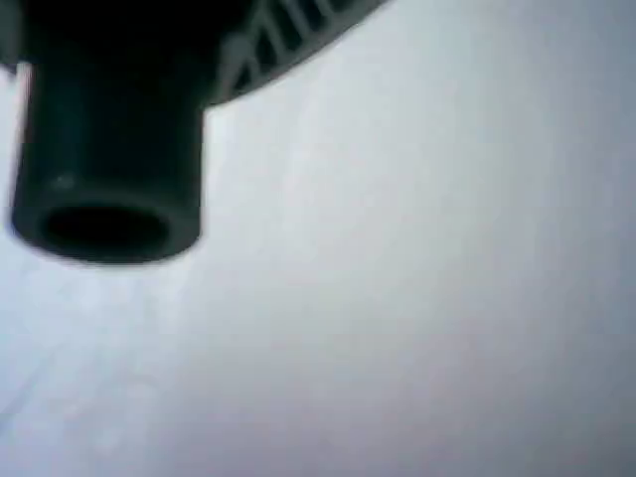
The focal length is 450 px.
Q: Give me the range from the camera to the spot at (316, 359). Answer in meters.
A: 0.225 meters.
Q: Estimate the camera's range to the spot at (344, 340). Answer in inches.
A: 8.9 inches.
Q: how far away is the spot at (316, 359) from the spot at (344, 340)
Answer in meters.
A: 0.017 meters.
